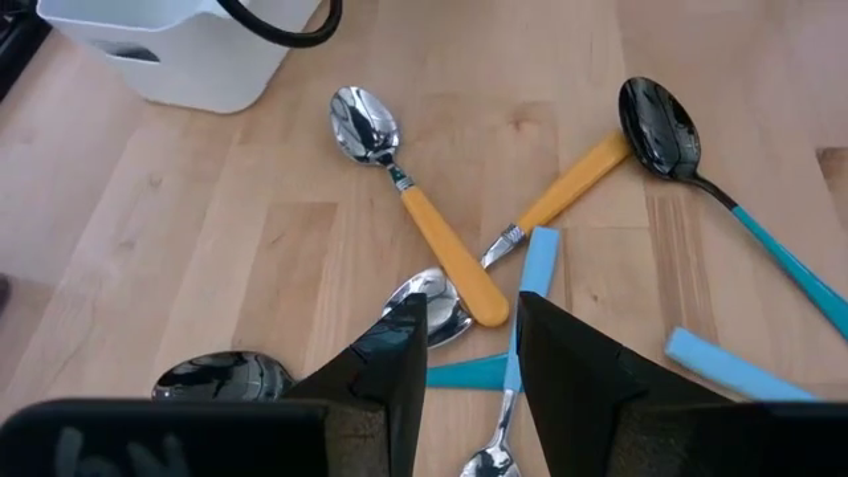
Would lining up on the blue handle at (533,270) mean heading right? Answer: Yes.
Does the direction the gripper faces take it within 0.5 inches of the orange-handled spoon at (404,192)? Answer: No.
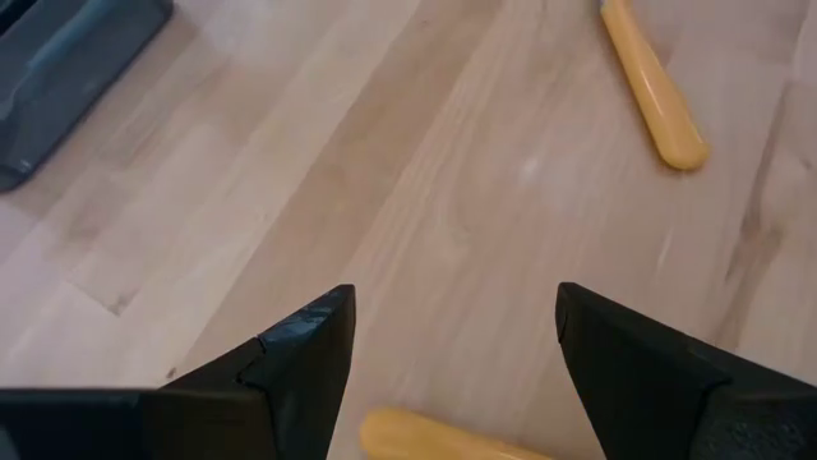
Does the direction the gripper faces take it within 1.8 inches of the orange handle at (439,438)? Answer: No.
